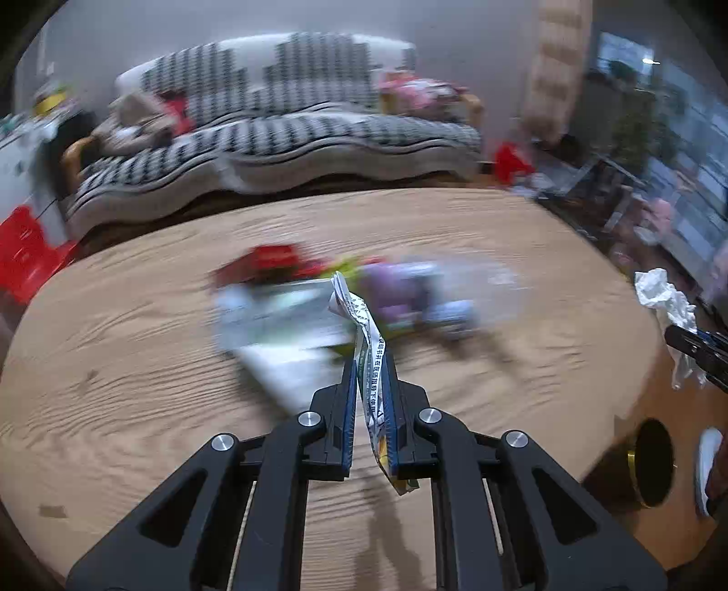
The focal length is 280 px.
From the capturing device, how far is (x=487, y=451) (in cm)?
6.4

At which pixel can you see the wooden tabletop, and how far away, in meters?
(136, 345), 0.224 meters

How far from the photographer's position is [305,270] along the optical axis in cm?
23.8

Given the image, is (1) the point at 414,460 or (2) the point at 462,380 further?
(2) the point at 462,380

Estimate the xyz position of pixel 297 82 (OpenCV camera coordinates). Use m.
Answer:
(-0.315, -1.004, 1.007)

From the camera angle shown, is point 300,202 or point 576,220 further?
point 576,220

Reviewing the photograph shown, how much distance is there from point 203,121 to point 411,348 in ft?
4.300

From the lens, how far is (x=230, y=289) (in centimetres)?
21.5

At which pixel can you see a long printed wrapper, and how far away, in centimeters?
(370, 363), 11.5 centimeters

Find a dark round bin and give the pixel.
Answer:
[652, 461]

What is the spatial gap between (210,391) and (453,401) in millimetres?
211

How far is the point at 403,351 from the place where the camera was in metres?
0.255

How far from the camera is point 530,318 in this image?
0.297m

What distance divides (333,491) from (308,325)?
0.425 ft

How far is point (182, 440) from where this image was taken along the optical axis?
17.0 cm

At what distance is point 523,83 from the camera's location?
1.520 m

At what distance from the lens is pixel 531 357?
10.06 inches

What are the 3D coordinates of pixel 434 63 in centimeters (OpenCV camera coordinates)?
(44.2, -146.6, 127.3)

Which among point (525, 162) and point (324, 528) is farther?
point (525, 162)

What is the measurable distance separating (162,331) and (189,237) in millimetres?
186
